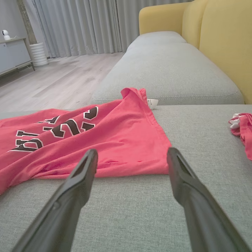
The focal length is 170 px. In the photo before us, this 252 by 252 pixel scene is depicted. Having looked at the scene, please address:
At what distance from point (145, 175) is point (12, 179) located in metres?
0.186

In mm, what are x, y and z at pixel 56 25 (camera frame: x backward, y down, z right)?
(-3567, -2004, -1372)

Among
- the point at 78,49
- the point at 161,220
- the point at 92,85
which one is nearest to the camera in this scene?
the point at 161,220

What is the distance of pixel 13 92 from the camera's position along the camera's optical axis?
2.012m

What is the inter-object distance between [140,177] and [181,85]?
46.1 centimetres

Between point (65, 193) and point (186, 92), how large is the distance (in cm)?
56.7

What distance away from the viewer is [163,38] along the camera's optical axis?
1.694m

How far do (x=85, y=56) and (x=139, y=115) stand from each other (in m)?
3.626

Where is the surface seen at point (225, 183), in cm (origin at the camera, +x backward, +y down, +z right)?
(-20.8, 7.3, 12.5)

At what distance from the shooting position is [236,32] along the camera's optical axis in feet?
2.314

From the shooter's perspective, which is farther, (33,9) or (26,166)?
(33,9)

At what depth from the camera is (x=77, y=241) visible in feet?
0.560

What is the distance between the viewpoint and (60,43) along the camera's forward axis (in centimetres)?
374.0

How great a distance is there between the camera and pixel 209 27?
1.131 meters

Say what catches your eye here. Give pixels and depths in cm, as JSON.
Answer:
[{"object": "jersey", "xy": [102, 136], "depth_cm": 30.2}]

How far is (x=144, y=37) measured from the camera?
200.7 centimetres

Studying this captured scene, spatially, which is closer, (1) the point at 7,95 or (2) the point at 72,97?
(2) the point at 72,97

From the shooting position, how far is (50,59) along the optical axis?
374.7 cm
